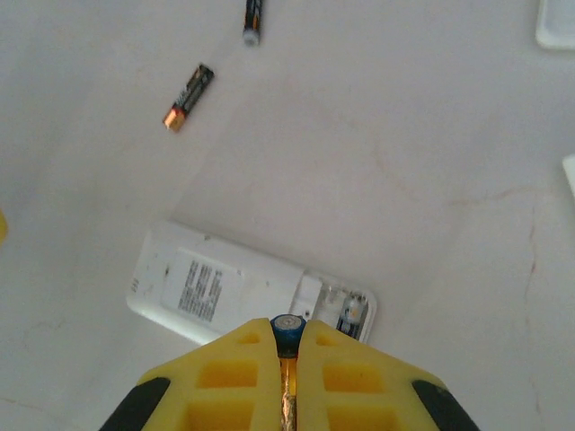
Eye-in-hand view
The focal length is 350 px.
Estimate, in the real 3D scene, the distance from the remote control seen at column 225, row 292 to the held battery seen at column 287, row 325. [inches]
Close to 3.7 in.

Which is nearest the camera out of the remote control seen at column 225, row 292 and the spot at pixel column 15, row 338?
Pretty sure it's the remote control seen at column 225, row 292.

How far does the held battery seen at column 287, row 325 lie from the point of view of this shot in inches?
3.4 in.

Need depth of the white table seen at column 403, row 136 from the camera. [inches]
It's about 7.0 in away.

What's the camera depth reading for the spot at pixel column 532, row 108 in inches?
The depth is 6.4 in.

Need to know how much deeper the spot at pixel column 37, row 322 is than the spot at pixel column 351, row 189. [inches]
I'd say 1.8 in.

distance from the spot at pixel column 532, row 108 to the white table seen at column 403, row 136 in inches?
About 2.3 in, straight-line.

